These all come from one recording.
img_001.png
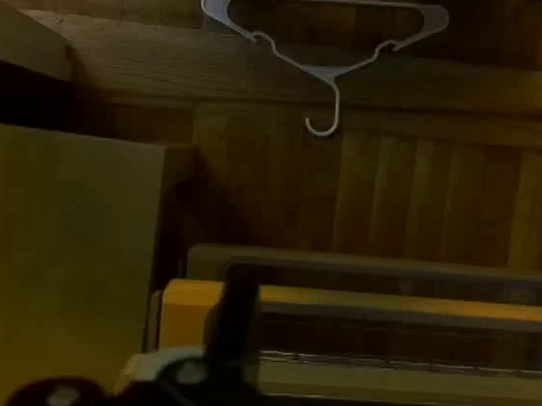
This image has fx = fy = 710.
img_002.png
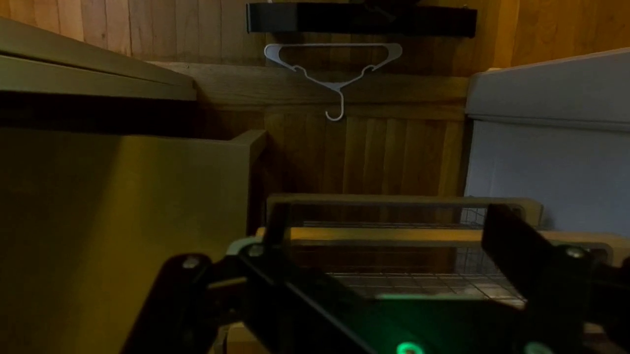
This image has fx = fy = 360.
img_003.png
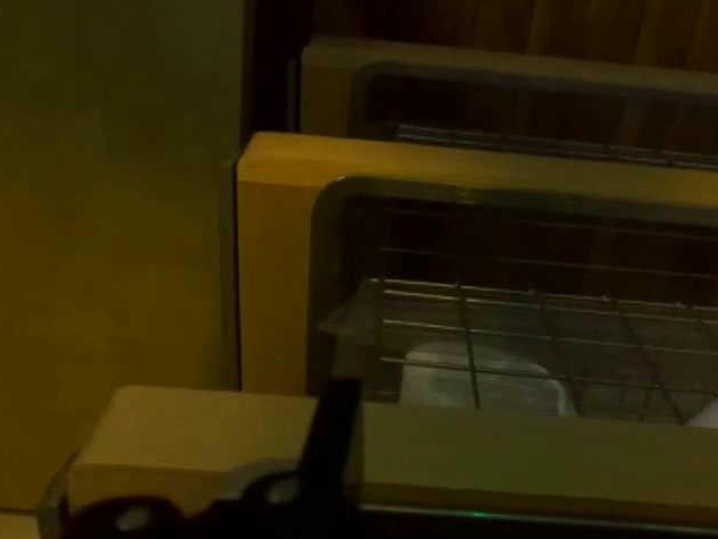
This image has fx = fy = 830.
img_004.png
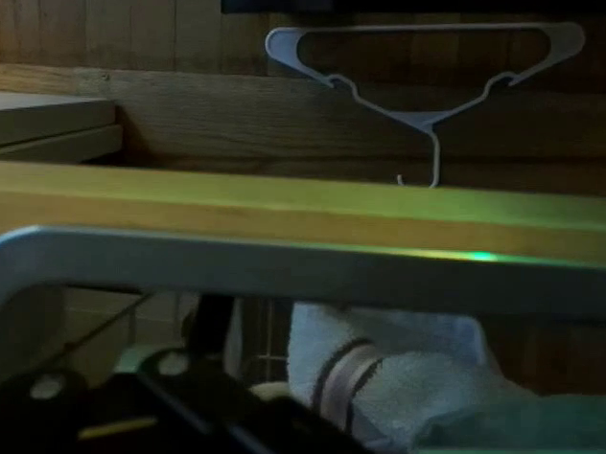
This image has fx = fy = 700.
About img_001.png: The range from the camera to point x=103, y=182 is 31.3in.
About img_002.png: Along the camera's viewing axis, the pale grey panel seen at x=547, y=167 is 30.8in out.
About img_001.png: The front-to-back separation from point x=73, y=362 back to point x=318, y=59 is 12.4in.
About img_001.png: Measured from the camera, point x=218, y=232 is 45.6in away.
